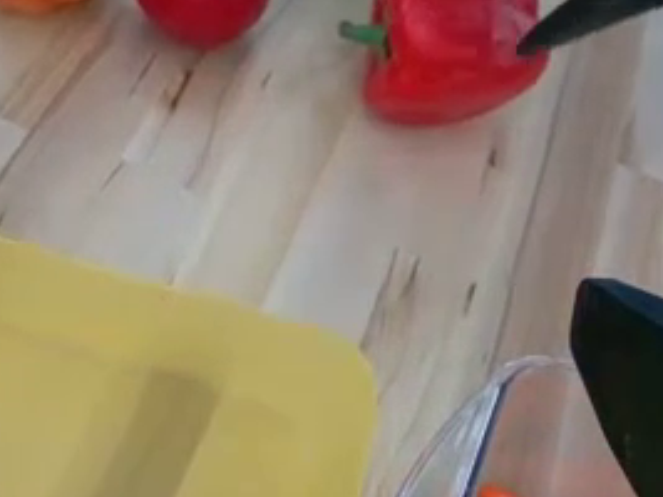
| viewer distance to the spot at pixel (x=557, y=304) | 0.380 m. |
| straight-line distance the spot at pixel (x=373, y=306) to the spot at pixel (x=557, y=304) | 0.085 m. |
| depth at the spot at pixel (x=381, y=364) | 0.347 m. |
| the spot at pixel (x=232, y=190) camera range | 0.368 m. |
